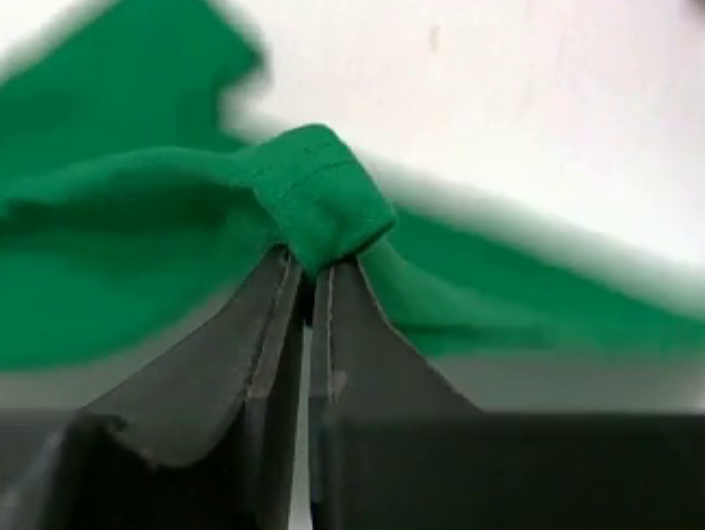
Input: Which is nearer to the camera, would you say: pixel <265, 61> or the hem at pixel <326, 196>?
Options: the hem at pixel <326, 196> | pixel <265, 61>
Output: the hem at pixel <326, 196>
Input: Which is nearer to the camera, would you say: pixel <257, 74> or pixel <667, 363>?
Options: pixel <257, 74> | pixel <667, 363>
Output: pixel <667, 363>
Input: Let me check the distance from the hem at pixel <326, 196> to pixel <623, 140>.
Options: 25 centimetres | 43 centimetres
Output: 43 centimetres
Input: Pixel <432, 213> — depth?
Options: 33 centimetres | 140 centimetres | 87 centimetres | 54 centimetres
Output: 54 centimetres
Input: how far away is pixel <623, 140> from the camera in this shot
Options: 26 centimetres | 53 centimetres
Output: 53 centimetres
